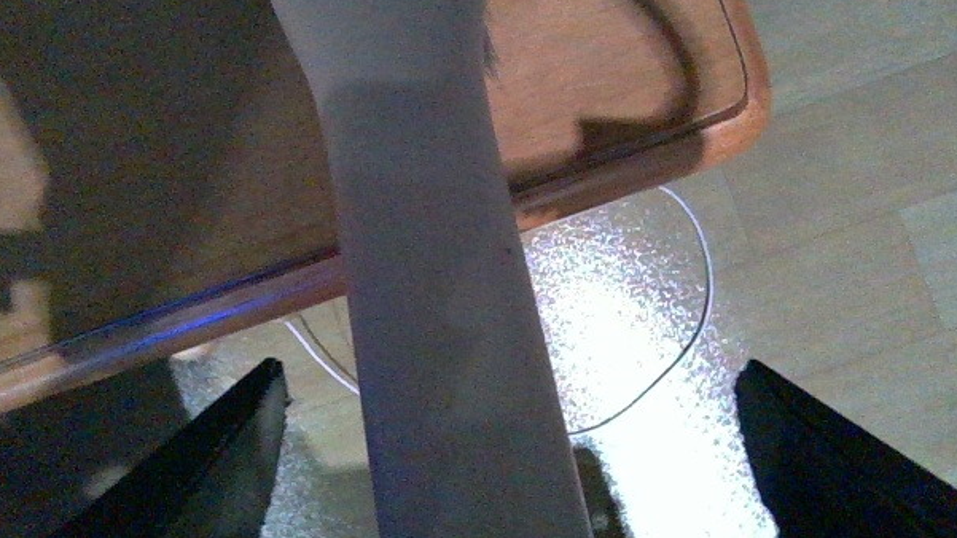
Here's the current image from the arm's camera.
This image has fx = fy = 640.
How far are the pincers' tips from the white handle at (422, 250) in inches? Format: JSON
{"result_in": 1.0}

